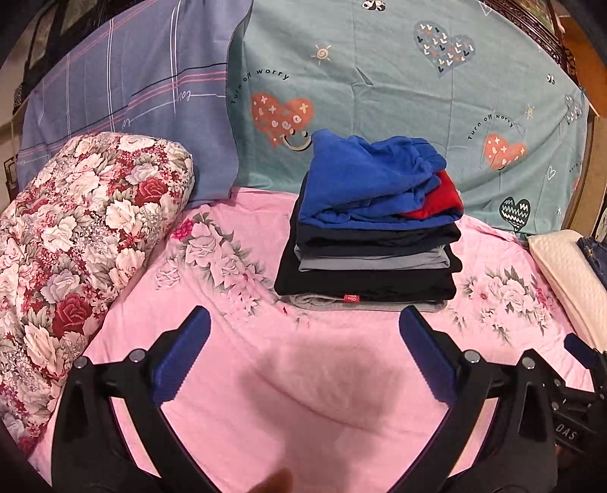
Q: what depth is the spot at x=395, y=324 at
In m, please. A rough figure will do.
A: 0.31m
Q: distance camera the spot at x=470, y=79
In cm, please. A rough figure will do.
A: 34cm
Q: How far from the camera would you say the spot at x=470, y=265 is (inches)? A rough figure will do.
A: 16in
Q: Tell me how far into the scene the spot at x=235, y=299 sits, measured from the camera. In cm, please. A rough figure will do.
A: 34cm
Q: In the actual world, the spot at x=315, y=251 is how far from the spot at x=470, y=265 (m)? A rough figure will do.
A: 0.38m
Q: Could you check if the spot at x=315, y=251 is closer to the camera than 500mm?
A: yep
